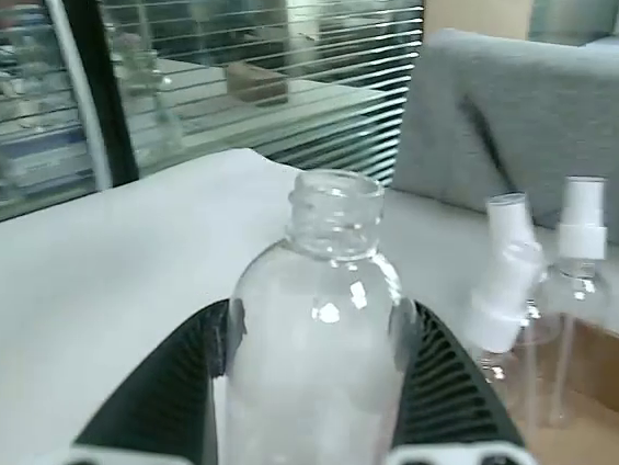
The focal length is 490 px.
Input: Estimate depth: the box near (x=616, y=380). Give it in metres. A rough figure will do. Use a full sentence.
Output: Relative to the camera, the box near (x=616, y=380) sits at a depth of 0.27 metres.
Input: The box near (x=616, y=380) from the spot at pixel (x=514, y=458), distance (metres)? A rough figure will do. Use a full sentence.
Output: The segment joining the box near (x=616, y=380) and the spot at pixel (x=514, y=458) has a length of 0.25 metres.
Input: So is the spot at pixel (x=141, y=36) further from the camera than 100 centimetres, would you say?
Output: No
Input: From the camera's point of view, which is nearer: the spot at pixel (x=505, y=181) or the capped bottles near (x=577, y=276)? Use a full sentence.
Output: Of the two, the spot at pixel (x=505, y=181) and the capped bottles near (x=577, y=276), the one nearest the camera is the capped bottles near (x=577, y=276).
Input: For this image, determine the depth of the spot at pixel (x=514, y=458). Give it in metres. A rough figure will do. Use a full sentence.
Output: The spot at pixel (x=514, y=458) appears at a camera distance of 0.08 metres.
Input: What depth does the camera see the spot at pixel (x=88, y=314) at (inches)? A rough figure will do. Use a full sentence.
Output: In camera coordinates, the spot at pixel (x=88, y=314) has a depth of 17 inches.
